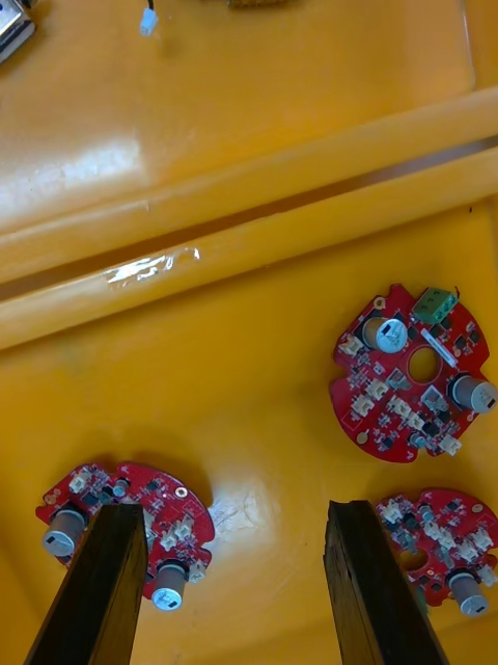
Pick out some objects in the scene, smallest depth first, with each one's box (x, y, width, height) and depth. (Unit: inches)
yellow plastic tray: [0, 0, 498, 665], 5.2 in
white wire connector: [140, 7, 19, 29], 6.2 in
silver metal part: [362, 317, 46, 36], 7.4 in
silver metal part: [113, 479, 16, 19], 7.9 in
silver metal part: [451, 375, 47, 38], 7.9 in
silver metal part: [43, 509, 42, 48], 8.0 in
red circuit board: [35, 462, 180, 136], 8.2 in
silver metal part: [408, 432, 19, 17], 8.2 in
white wire connector: [160, 526, 17, 26], 8.2 in
red circuit board: [329, 285, 160, 177], 8.3 in
silver metal part: [151, 563, 35, 48], 8.4 in
white wire connector: [189, 561, 16, 22], 8.5 in
white wire connector: [380, 499, 23, 25], 8.6 in
silver metal part: [418, 504, 16, 19], 8.8 in
red circuit board: [376, 488, 122, 118], 8.9 in
white wire connector: [471, 528, 23, 24], 9.0 in
silver metal part: [448, 573, 41, 43], 9.2 in

